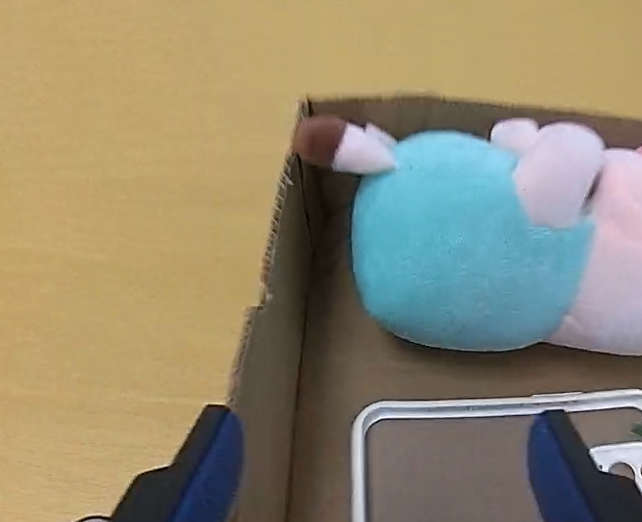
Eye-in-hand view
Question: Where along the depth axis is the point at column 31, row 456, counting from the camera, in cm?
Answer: 26.5 centimetres

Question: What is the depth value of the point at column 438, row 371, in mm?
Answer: 284 millimetres

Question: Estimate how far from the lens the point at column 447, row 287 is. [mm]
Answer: 249 millimetres

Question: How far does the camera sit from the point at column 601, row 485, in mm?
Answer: 83 millimetres

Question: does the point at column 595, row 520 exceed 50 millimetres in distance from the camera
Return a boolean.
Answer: true

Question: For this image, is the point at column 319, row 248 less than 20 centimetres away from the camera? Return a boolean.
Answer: false

